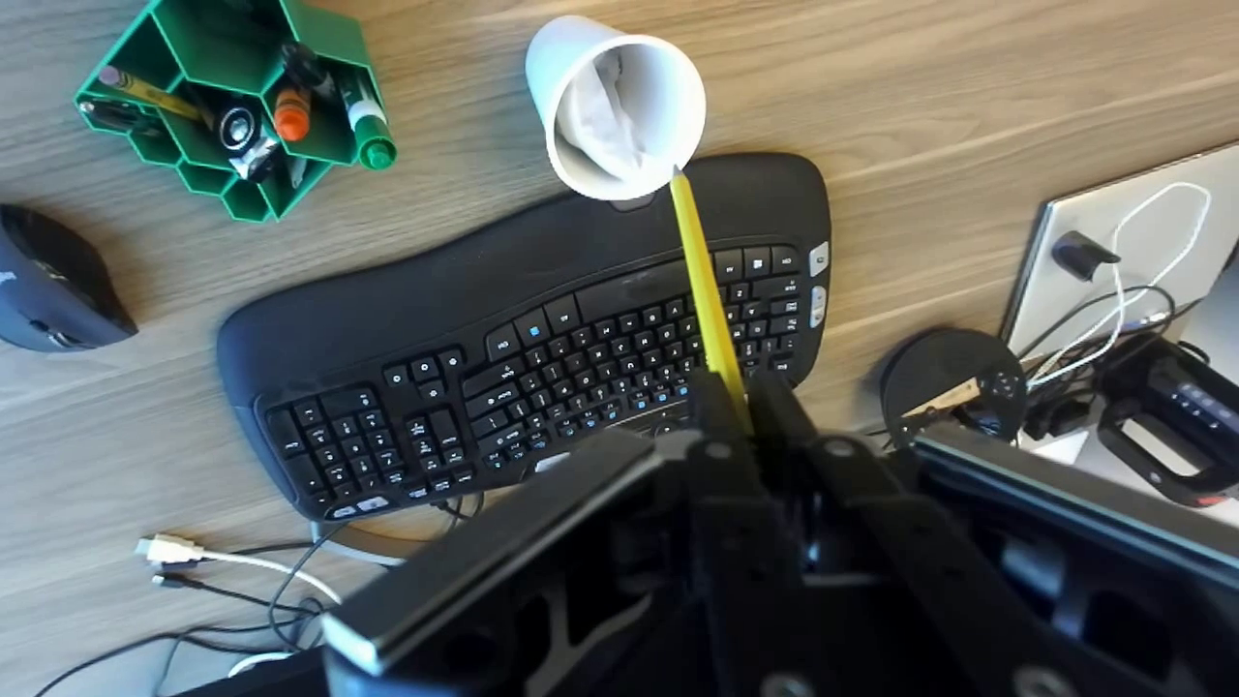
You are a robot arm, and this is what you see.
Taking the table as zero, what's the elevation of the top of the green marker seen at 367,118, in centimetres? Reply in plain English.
It reaches 12.5 centimetres.
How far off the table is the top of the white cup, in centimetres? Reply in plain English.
It reaches 10.9 centimetres.
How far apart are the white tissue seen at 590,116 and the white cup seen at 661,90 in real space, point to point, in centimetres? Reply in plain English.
About 4.9 centimetres.
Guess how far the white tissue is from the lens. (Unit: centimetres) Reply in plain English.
Maybe 37.6 centimetres.
